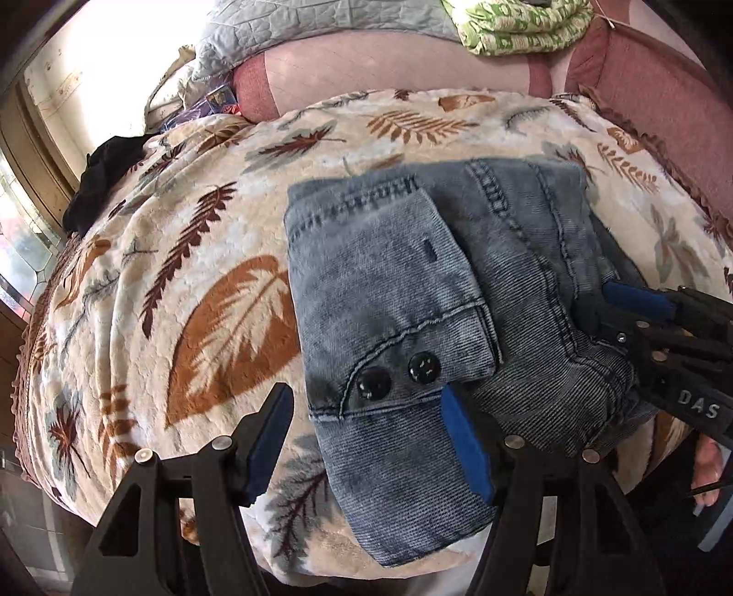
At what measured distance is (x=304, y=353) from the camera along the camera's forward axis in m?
0.138

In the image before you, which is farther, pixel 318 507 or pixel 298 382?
pixel 298 382

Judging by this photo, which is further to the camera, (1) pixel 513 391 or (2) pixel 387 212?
(2) pixel 387 212

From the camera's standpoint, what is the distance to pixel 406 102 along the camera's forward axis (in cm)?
40.3

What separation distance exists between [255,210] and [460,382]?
0.859 ft

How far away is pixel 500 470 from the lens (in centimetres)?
6.3

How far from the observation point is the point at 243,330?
184 mm

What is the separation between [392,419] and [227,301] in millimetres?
158

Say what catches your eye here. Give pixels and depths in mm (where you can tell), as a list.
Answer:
- leaf-print blanket (206,274): 225 mm
- pink backrest (390,63)
- blue denim pants (390,284): 133 mm

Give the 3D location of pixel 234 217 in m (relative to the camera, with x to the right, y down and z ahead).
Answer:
(-0.142, -0.106, 0.268)

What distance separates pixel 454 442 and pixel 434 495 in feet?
0.088

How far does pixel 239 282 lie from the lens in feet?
0.697

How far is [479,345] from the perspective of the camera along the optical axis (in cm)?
11.3

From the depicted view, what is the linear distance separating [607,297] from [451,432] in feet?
0.404

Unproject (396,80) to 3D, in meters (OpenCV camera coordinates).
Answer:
(0.066, -0.513, 0.451)

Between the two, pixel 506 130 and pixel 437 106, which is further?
pixel 437 106

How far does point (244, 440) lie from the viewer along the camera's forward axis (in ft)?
0.245

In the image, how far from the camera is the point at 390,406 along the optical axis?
115 millimetres
